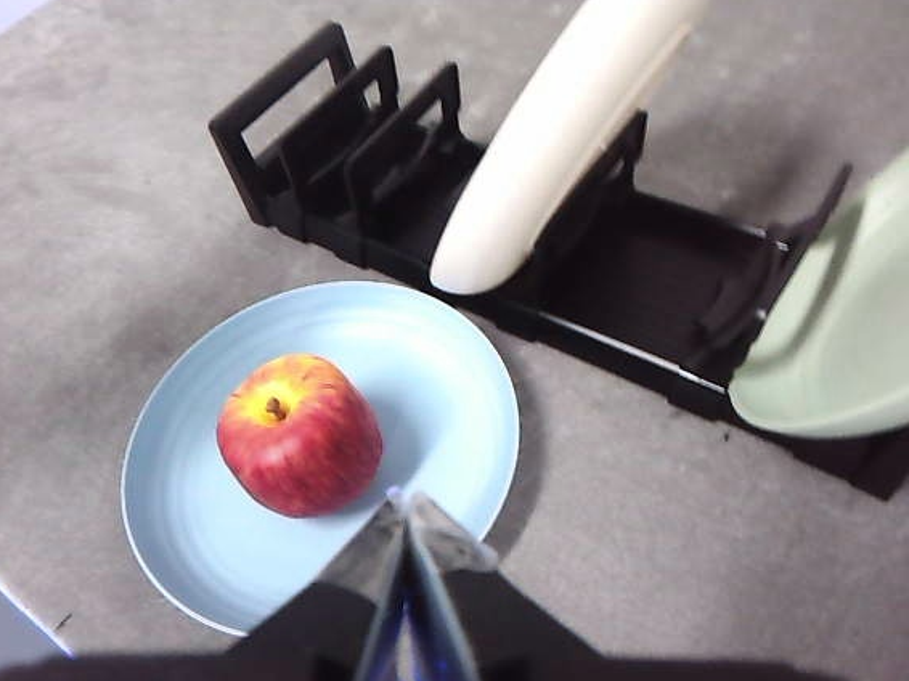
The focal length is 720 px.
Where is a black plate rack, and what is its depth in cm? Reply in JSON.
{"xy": [643, 285], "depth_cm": 40.2}
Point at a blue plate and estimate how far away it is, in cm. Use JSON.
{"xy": [225, 558], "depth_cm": 34.8}
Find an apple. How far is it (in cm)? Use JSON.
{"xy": [296, 429], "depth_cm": 30.3}
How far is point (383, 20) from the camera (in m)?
0.62
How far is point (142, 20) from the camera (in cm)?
68.9
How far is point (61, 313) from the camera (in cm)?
47.5
